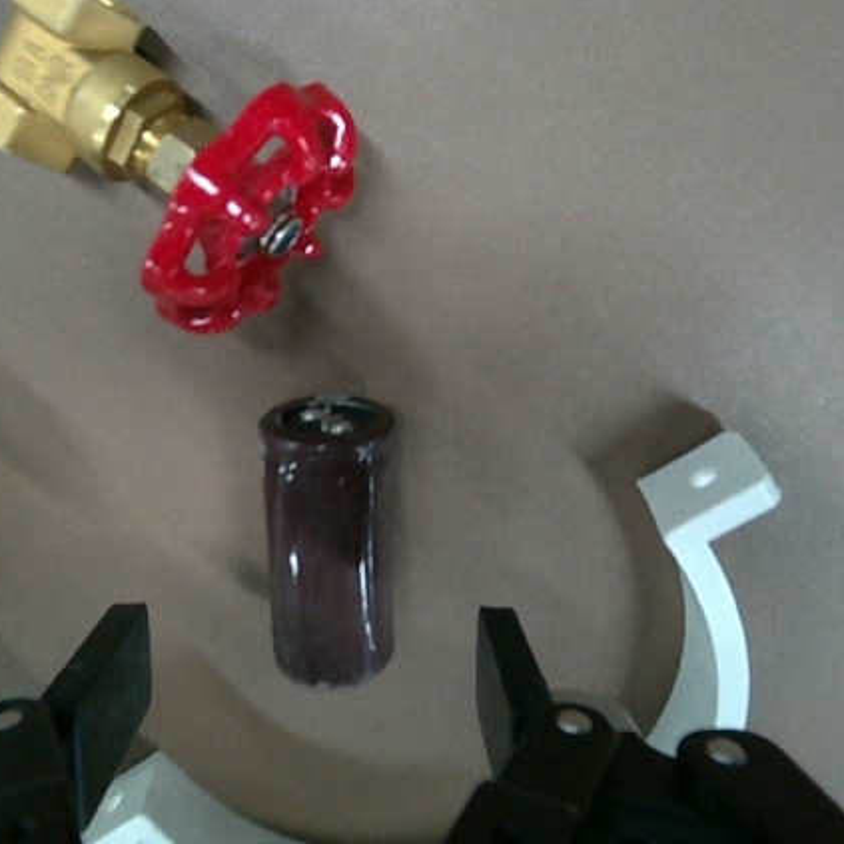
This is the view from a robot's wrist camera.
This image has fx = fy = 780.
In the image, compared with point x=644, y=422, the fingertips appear lower.
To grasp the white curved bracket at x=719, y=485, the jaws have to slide right.
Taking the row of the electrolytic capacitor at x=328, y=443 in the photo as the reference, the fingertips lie below it.
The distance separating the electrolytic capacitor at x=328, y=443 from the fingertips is 48 mm.
